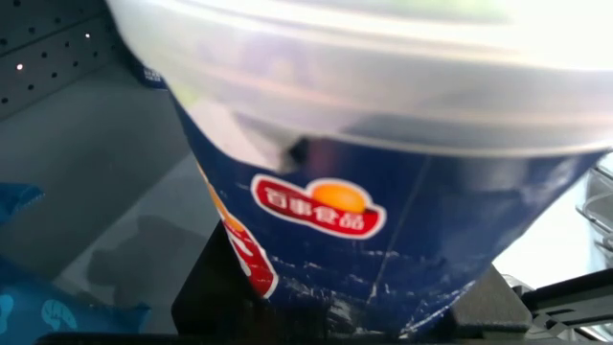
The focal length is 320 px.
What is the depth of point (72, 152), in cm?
29.9
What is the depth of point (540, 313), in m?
0.285
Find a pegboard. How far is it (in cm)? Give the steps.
Location: (41, 66)
Edge pixels: (40, 39), (63, 84)
Size in pixels = sqrt((63 - 40)^2 + (84 - 39)^2) = 51 px
True size: about 4.8 cm
Distance from the camera = focal length * true size / size in pixels = 320 * 4.8 / 51 = 30.1 cm
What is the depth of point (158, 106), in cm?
35.5
